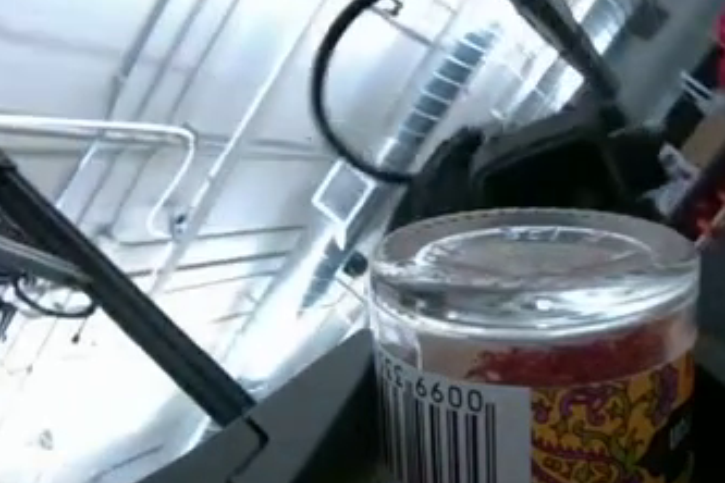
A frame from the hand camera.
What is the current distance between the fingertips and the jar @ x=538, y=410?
around 1.3 inches
